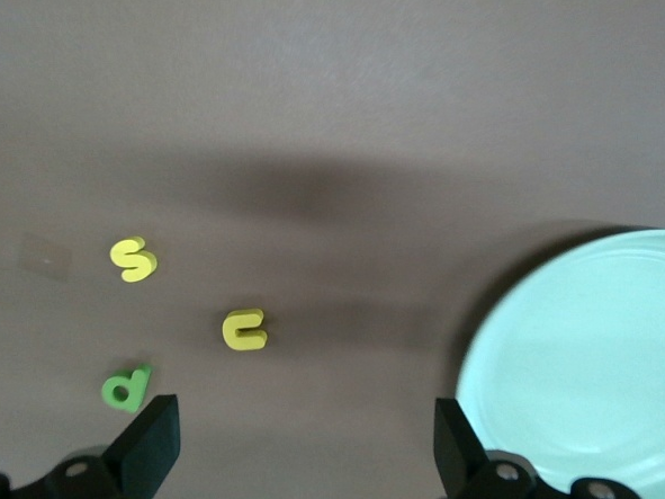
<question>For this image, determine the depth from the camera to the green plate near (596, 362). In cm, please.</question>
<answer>About 26.5cm.</answer>
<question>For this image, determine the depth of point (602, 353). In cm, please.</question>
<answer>About 26.3cm.</answer>
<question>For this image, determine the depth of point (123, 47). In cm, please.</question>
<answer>About 22.3cm.</answer>
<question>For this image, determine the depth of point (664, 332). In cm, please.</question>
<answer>About 25.9cm.</answer>
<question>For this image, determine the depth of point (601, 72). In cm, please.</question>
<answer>About 22.3cm.</answer>
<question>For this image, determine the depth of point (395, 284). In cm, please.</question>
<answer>About 25.7cm.</answer>
